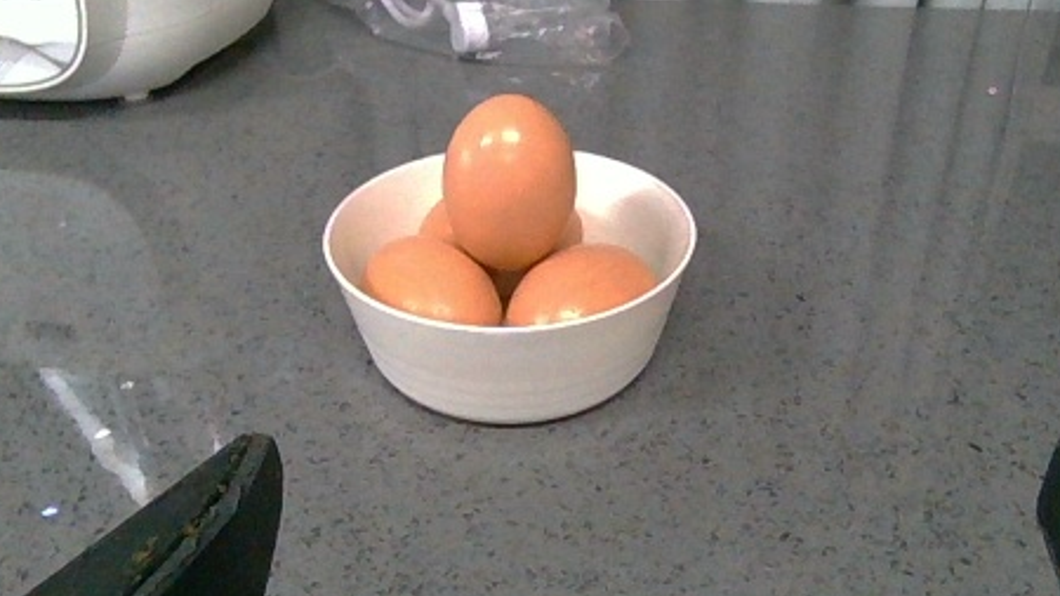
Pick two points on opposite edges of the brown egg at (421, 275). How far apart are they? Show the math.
Actual size ≈ 4.3 cm
Opposite edges: (369, 262), (497, 294)
Size in pixels = √((497 − 369)² + (294 − 262)²) = 132 px
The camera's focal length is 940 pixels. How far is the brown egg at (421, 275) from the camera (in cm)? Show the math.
Depth = focal length × actual size / size in pixels = 940 × 4.3 / 132 = 30.6 cm
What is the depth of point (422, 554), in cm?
25.0
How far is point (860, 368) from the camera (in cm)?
32.1
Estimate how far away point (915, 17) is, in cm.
68.0
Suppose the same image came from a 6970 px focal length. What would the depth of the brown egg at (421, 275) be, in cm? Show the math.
Depth = focal length × actual size / size in pixels = 6970 × 4.3 / 132 = 227.1 cm
